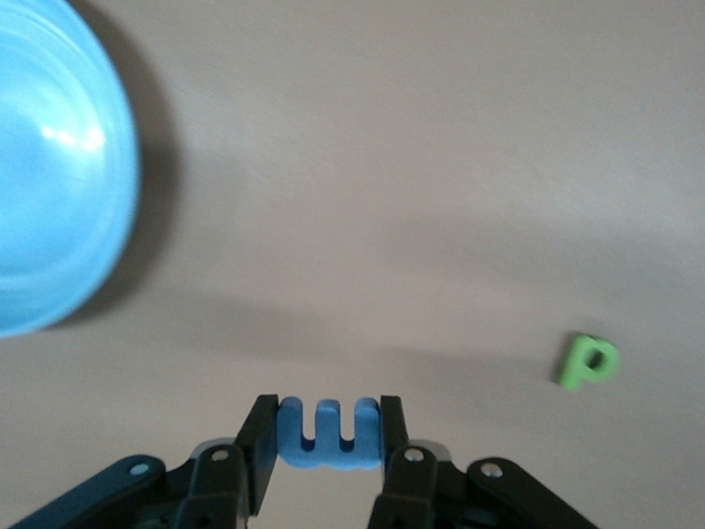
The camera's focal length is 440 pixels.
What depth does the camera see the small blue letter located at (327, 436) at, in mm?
144 mm
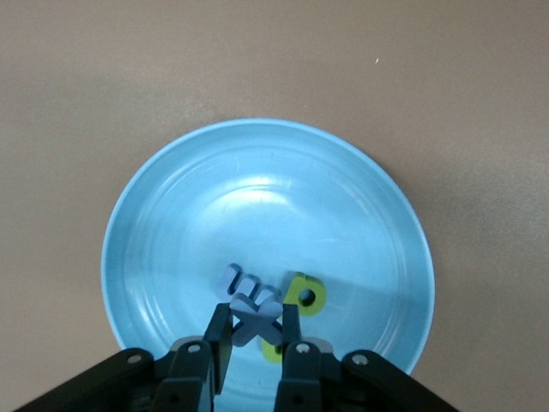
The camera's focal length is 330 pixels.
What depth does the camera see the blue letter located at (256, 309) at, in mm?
156 mm
